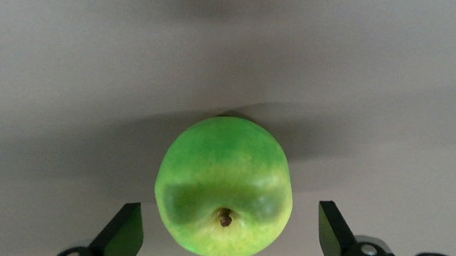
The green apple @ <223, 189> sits 16 mm from the gripper's fingertips.
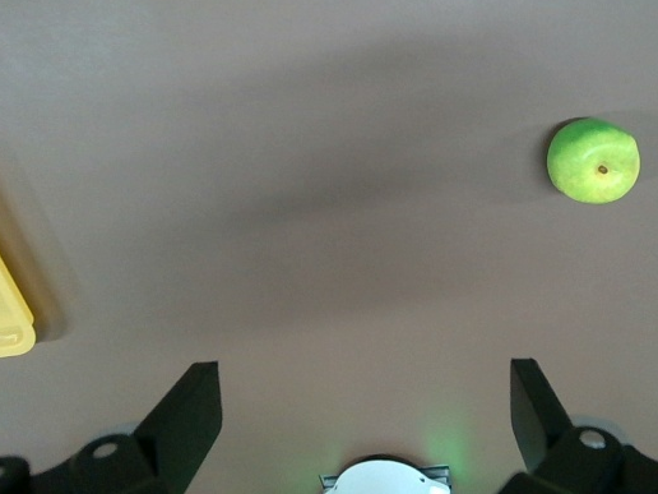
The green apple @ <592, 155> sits 350 mm from the gripper's fingertips.
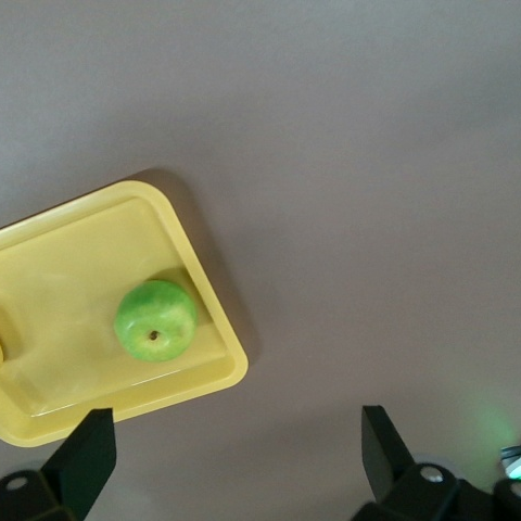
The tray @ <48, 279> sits 360 mm from the gripper's fingertips.
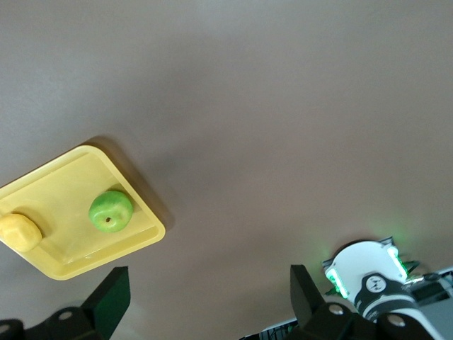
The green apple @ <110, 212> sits 414 mm from the gripper's fingertips.
